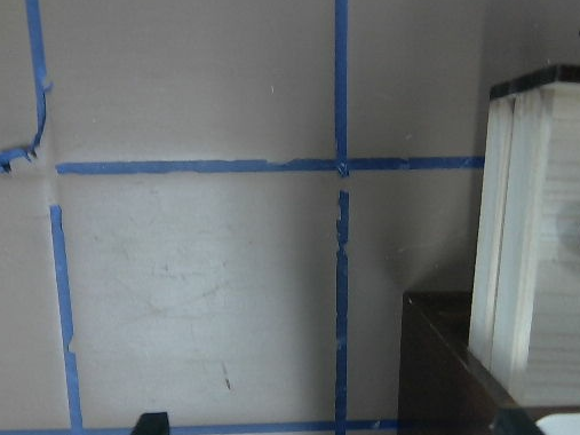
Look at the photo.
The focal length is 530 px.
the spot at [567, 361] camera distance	0.348 meters.
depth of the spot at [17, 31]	0.415 meters.
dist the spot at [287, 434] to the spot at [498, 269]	0.259 meters.
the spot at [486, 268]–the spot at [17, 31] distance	0.390 meters.
